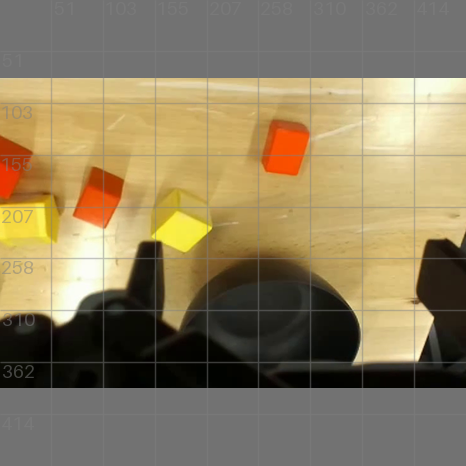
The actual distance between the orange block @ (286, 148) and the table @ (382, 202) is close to five inches.
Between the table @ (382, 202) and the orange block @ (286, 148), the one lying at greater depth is the table.
